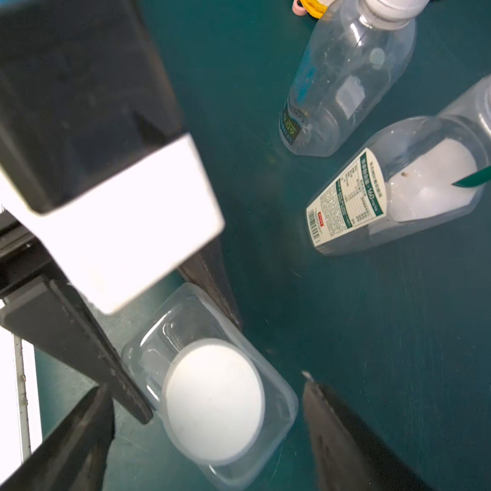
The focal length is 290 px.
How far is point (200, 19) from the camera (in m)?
0.354
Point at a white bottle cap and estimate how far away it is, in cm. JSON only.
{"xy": [213, 404], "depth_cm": 10.0}
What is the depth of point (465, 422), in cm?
26.5
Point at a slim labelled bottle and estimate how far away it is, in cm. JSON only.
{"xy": [361, 43], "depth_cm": 19.1}
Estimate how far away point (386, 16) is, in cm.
17.2
